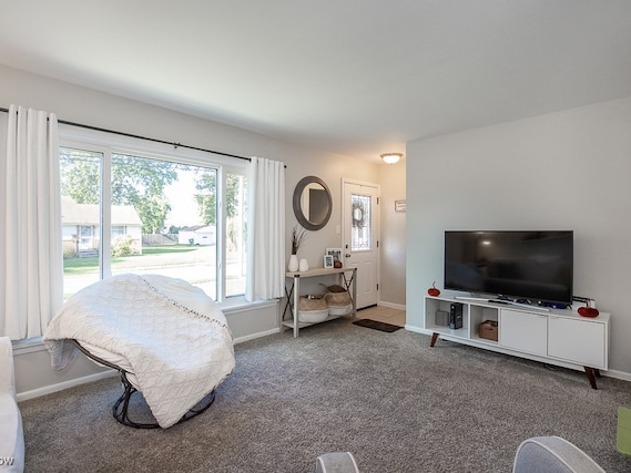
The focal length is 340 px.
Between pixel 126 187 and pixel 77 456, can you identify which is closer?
pixel 77 456

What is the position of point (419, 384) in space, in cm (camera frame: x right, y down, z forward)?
(87, 124, 284)

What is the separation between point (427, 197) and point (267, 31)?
294 centimetres

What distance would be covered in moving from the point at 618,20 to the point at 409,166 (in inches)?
102

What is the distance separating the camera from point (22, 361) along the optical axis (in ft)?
8.19

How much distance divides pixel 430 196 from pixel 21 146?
4059 millimetres

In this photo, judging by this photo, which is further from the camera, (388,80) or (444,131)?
(444,131)

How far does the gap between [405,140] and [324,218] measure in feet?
5.01

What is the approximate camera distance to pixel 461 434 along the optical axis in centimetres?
215

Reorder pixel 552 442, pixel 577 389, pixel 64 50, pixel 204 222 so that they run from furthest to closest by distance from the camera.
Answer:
pixel 204 222 > pixel 577 389 > pixel 64 50 > pixel 552 442

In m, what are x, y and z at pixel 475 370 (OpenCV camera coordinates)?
(1.47, 1.24, 3.16)

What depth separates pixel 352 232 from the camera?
17.8ft

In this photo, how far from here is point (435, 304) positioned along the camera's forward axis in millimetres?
3964

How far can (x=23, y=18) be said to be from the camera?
1879 mm

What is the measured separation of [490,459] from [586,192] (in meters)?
2.62

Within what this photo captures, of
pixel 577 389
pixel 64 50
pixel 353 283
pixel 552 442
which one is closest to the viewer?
pixel 552 442

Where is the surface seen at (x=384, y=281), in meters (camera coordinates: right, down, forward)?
(1.19, 0.79, 5.89)

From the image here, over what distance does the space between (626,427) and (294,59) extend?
9.33ft

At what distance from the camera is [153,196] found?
3320mm

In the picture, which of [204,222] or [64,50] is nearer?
[64,50]

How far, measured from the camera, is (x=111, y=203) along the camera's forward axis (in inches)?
118

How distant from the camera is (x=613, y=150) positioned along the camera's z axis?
3080mm

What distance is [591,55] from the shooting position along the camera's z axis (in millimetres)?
2313
